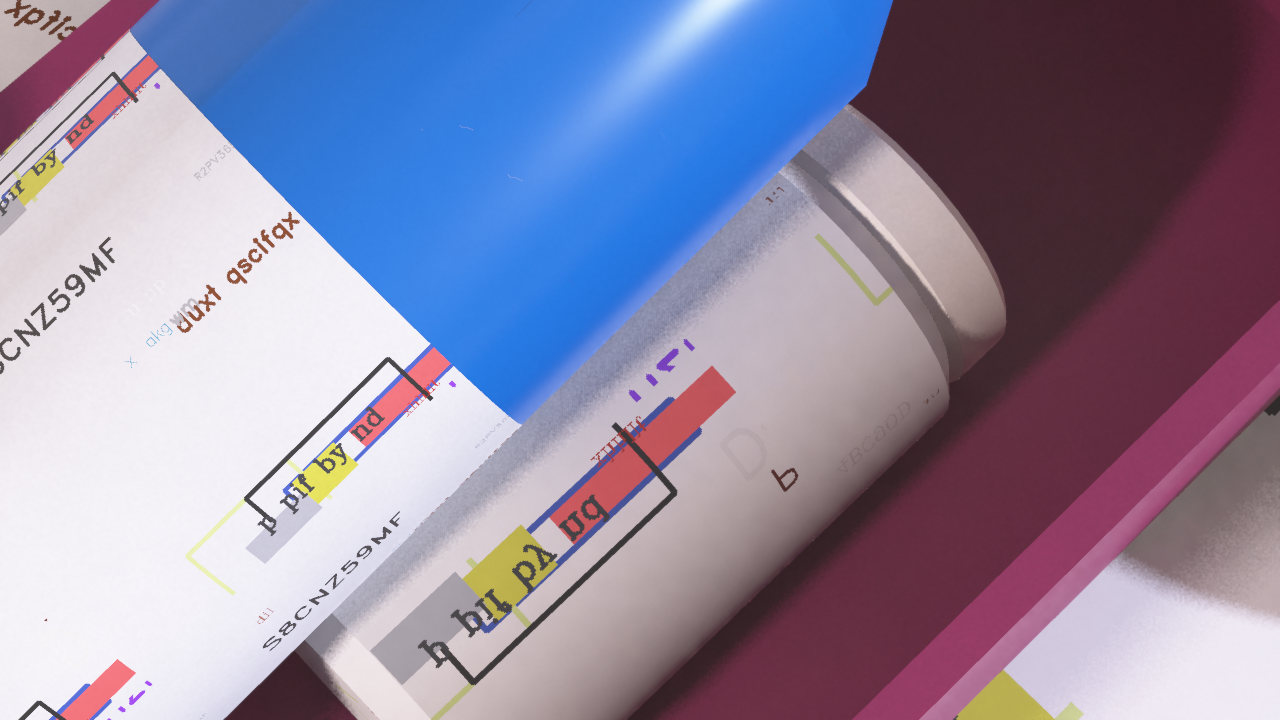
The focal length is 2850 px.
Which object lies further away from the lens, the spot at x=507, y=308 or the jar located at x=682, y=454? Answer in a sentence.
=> The jar located at x=682, y=454 is more distant.
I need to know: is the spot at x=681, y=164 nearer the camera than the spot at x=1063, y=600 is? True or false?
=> True.
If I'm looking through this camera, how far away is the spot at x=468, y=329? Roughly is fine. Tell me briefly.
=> 0.42 m from the camera.
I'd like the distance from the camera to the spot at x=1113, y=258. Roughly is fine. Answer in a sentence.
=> The camera is 0.57 m from the spot at x=1113, y=258.
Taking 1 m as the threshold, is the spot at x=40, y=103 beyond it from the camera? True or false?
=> False.
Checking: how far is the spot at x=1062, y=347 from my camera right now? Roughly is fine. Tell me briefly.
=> About 0.57 m from the camera.
